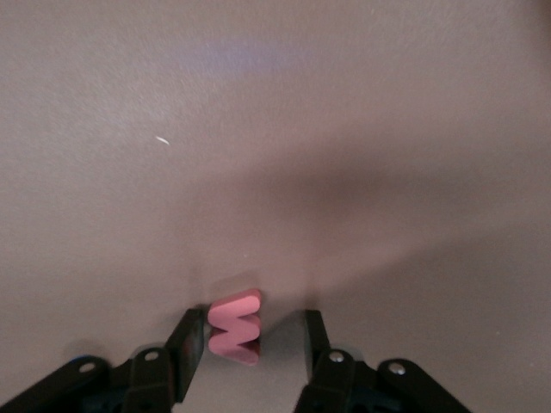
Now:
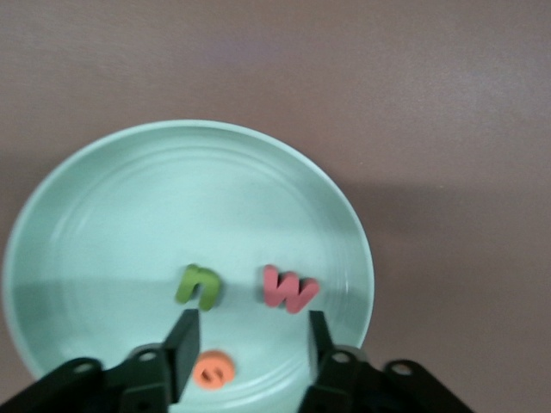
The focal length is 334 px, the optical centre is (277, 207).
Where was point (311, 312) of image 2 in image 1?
on the gripper
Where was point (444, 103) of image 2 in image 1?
out of view
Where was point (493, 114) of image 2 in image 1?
out of view
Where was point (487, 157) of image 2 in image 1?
out of view
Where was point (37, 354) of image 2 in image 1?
out of view
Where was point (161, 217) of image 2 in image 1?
out of view
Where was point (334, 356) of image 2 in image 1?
on the gripper
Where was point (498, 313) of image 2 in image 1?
out of view
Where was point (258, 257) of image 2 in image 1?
out of view
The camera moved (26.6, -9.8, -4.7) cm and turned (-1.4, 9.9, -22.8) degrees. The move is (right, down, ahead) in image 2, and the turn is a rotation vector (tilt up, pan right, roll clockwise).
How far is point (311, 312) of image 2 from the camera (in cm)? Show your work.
In image 1: it moves with the camera, so can't triangulate
Estimated depth ≈ 15.2 cm
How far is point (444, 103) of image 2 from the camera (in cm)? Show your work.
In image 1: out of view, so can't triangulate
Estimated depth ≈ 19.6 cm
